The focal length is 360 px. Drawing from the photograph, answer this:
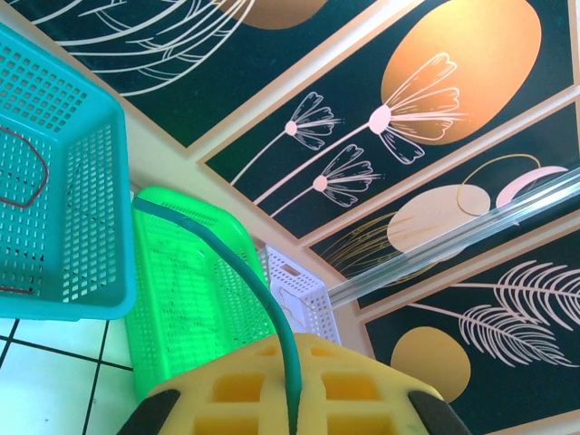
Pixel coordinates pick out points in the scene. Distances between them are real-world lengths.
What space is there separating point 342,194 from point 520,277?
44.9 centimetres

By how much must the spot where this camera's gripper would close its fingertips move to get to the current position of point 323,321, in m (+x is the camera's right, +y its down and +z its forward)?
(0.084, 0.217, 0.791)

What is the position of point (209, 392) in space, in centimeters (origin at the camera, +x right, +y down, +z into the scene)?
(-1.4, 3.2, 6.5)

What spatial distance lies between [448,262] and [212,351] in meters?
0.64

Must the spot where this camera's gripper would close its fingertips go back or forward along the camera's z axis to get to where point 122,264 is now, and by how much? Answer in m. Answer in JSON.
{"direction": "forward", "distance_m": 0.312}

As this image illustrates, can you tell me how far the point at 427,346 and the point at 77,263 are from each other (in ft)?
2.49

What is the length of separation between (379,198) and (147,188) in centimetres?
48.9

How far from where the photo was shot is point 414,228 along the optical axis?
2.912ft

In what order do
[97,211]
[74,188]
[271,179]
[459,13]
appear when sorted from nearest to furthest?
[97,211], [74,188], [459,13], [271,179]

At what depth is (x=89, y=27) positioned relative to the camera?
1.540 ft

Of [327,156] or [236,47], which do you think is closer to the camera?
[236,47]

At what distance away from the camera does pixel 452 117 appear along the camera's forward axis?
658 millimetres

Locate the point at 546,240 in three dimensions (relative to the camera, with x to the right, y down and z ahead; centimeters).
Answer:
(58.5, 4.8, 80.3)

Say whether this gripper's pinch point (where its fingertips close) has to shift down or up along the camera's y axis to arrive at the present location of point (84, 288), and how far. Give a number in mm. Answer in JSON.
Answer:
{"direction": "down", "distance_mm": 45}

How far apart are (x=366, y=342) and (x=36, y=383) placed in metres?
0.75

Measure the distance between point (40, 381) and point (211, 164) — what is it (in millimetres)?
413

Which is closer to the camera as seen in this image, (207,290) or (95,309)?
(95,309)

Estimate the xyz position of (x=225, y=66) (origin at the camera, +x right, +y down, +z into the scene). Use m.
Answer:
(-0.094, -0.228, 0.532)

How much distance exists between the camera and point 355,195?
2.531ft

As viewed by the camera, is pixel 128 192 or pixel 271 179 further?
pixel 271 179

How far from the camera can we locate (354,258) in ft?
3.11

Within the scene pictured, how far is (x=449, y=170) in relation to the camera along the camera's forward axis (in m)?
0.76

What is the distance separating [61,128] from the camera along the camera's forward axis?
1.722 feet

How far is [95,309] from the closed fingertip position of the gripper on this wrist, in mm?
317

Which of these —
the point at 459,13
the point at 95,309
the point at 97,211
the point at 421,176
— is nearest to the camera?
the point at 95,309

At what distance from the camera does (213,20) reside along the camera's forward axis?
1.591 feet

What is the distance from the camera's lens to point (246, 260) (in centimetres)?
66.2
